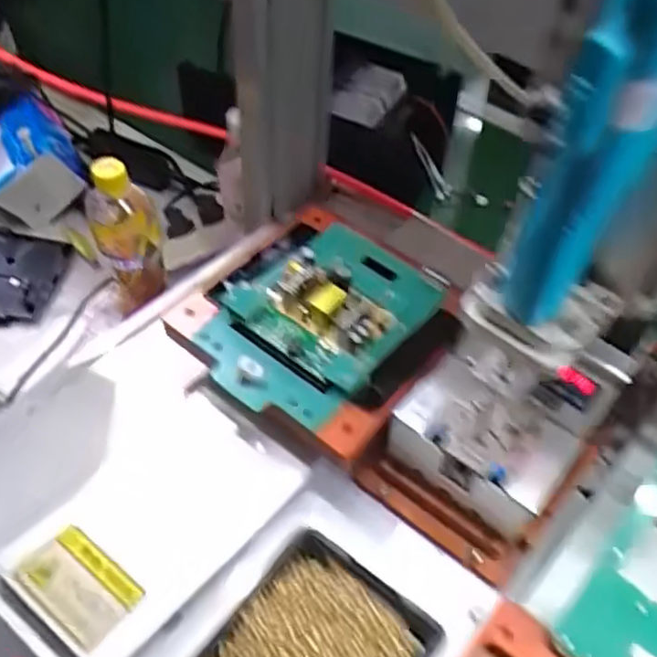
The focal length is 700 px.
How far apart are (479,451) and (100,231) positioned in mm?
462

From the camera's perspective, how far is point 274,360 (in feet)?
1.788

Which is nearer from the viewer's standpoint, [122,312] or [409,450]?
[409,450]

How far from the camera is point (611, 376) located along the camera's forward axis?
447 mm

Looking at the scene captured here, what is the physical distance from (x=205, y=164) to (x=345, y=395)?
1.857ft

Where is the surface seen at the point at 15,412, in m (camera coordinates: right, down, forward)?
(-0.309, 0.084, 0.703)

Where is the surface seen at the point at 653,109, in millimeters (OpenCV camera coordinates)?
(121, -81, 261)

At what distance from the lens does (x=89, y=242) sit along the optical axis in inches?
35.64

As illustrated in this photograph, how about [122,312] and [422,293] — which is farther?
[122,312]

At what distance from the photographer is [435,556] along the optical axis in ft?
1.694

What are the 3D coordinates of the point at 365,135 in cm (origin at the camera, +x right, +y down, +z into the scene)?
(5.2, -26.5, 99.3)

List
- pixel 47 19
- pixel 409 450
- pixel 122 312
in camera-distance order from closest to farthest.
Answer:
pixel 409 450 < pixel 122 312 < pixel 47 19

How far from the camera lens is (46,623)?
465 mm

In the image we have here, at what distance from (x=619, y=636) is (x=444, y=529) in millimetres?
149

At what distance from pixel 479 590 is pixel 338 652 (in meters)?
0.132

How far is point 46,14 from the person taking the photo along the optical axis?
50.16 inches

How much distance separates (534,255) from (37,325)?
64.4cm

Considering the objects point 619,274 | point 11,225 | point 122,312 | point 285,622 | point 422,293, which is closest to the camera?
point 619,274

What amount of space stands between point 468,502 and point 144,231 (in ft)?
1.400

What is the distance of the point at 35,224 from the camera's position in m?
0.928

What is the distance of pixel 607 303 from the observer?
36.8cm

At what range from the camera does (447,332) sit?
58.0 centimetres

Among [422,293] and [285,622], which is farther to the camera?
[422,293]
